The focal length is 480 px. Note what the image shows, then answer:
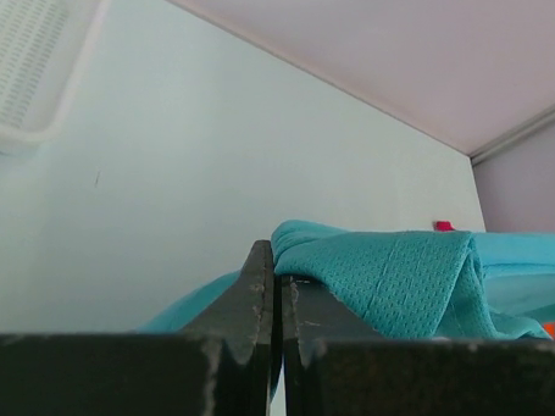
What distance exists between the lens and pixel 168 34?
802 mm

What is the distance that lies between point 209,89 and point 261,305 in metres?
0.75

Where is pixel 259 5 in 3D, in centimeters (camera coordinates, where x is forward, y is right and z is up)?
(85.9, -3.4, 37.1)

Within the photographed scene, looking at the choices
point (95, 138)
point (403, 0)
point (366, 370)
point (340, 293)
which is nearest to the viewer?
point (366, 370)

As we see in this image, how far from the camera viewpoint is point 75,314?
0.54 m

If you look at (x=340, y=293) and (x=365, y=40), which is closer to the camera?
(x=340, y=293)

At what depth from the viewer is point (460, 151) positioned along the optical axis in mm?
1216

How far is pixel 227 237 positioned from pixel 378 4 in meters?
0.51

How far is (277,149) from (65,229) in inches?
15.15

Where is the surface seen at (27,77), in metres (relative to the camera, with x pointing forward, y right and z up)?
(0.624, -0.330, 0.172)

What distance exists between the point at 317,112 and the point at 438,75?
0.28 m

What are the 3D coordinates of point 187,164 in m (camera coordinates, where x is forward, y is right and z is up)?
(0.713, -0.135, 0.066)

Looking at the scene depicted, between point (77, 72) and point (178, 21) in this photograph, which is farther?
point (178, 21)

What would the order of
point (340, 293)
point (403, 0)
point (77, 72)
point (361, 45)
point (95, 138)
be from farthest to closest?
point (361, 45), point (403, 0), point (95, 138), point (77, 72), point (340, 293)

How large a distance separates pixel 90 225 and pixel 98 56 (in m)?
0.27

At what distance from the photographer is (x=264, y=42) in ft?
3.04

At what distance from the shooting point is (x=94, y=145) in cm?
64.0

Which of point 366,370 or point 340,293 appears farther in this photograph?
point 340,293

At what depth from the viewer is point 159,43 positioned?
2.564 feet

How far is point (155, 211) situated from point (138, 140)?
0.361 ft

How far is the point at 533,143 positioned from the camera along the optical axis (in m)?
1.11

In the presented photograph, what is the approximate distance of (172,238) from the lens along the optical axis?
65.0 cm

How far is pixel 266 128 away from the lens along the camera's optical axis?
0.84 meters
